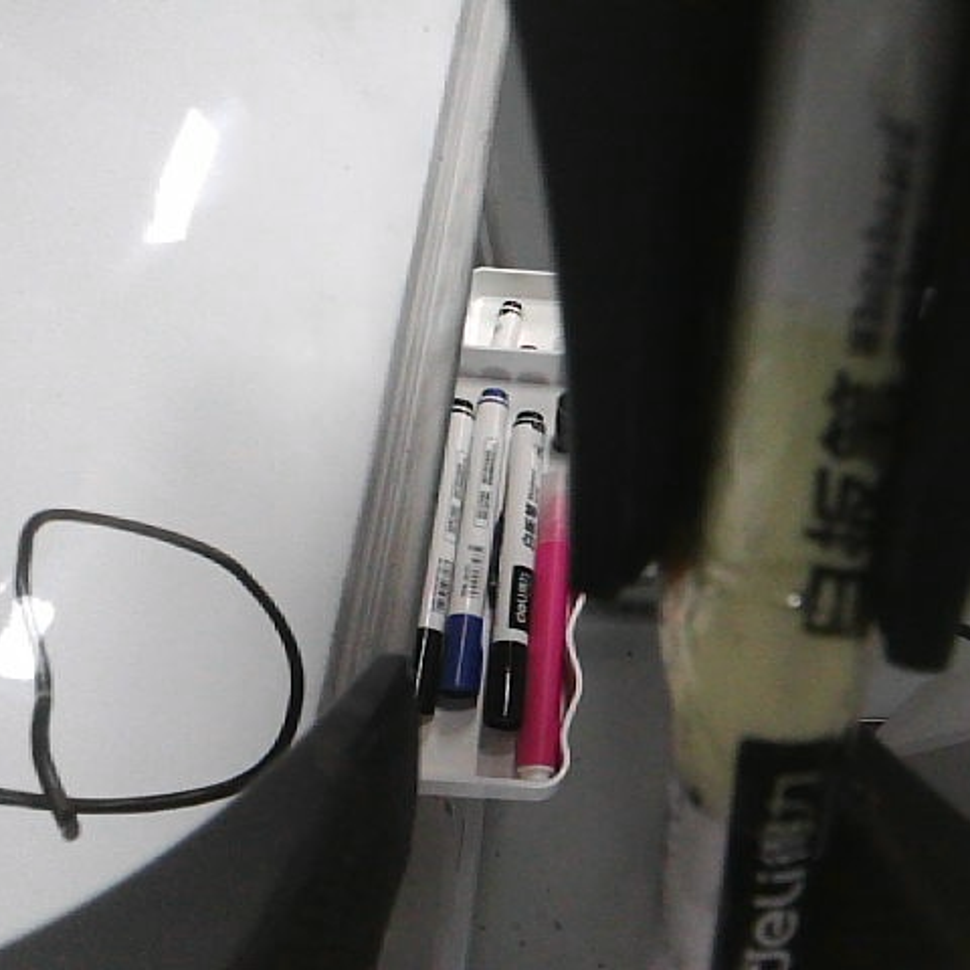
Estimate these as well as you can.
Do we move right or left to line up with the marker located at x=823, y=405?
right
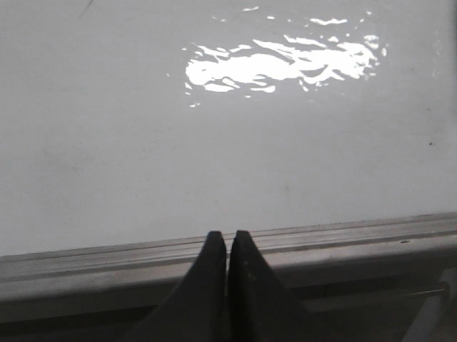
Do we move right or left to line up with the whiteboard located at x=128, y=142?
left
